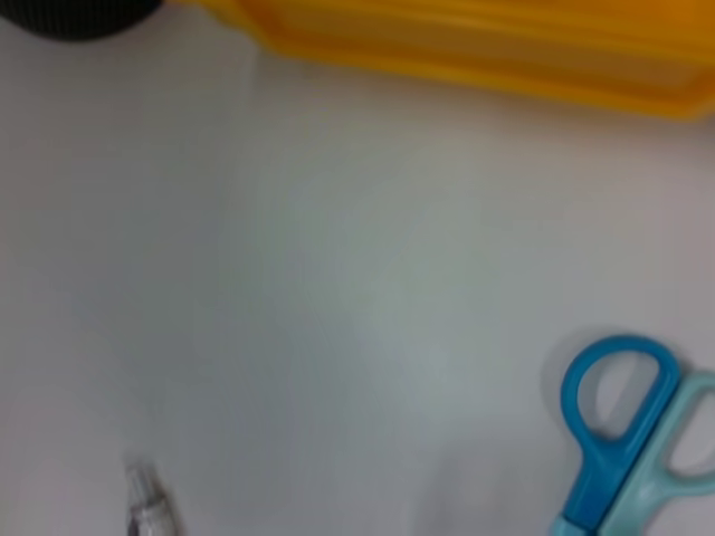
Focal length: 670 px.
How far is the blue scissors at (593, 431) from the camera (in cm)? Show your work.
Real span ≈ 2.1 cm
Endpoints: (565, 416), (637, 456)
Apparent span = √((637 - 565)² + (456 - 416)²) = 82 px
Distance from the camera = focal length × real span / apparent span = 670 × 2.1 / 82 = 17.2 cm
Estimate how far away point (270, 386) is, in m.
0.202
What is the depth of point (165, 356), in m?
0.207
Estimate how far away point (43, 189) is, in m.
0.214
